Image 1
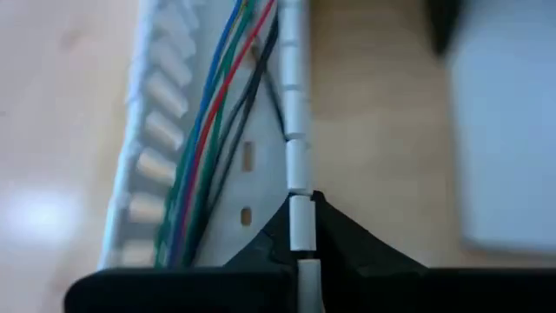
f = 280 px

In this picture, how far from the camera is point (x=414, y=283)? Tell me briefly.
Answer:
Approximately 3.7 cm.
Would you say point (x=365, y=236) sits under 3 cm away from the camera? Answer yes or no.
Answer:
No.
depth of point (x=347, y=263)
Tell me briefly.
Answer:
Depth: 6.1 cm.
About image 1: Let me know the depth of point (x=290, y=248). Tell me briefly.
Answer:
Depth: 6.6 cm.
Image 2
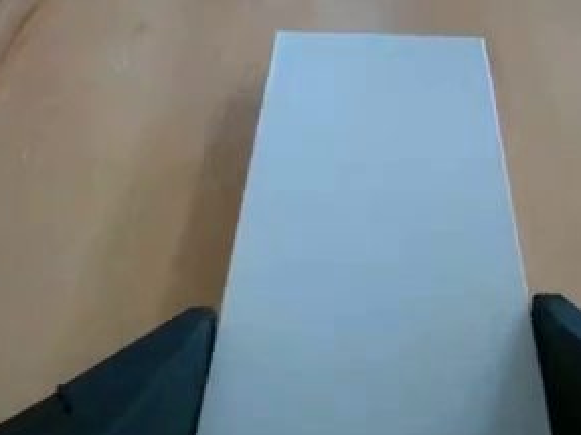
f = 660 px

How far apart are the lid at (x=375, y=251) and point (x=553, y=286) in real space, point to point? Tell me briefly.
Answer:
roughly 4.5 cm
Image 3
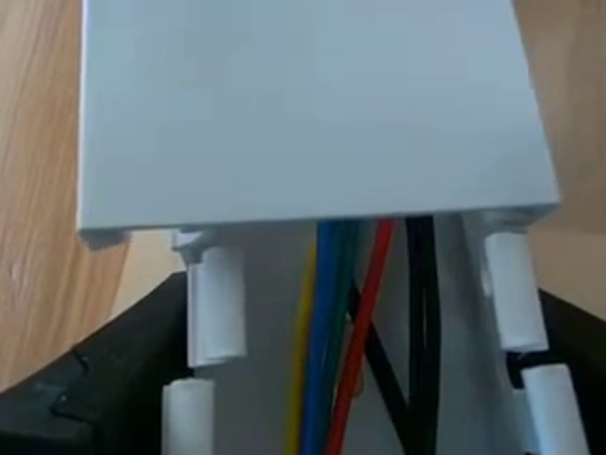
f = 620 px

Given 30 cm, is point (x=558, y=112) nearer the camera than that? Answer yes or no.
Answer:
Yes.
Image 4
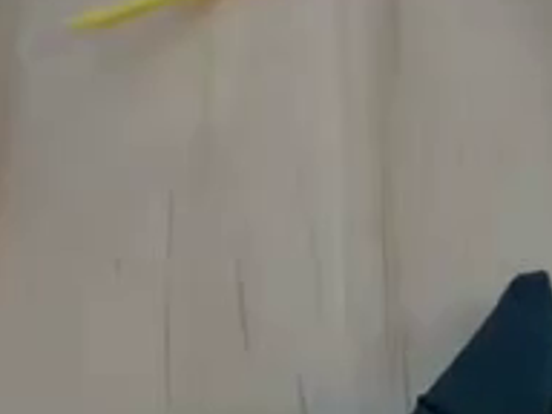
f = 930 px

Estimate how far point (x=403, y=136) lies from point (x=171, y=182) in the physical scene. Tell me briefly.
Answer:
roughly 3.3 cm
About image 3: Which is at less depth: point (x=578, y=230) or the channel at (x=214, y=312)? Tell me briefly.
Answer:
Pretty sure it's the channel at (x=214, y=312).
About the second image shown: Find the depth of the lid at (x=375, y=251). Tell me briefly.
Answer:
Approximately 11.2 cm.
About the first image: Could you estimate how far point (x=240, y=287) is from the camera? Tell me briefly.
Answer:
It's roughly 3.5 cm from the lens.
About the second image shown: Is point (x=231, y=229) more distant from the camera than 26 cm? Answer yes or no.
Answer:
No.
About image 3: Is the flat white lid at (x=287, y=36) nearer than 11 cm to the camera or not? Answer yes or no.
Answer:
Yes.
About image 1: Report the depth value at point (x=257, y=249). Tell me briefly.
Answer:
Roughly 6.5 cm from the viewpoint.
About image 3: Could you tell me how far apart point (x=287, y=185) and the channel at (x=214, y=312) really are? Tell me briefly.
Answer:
Close to 1.8 cm.
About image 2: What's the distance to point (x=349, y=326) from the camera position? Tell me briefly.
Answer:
10.2 cm or so.
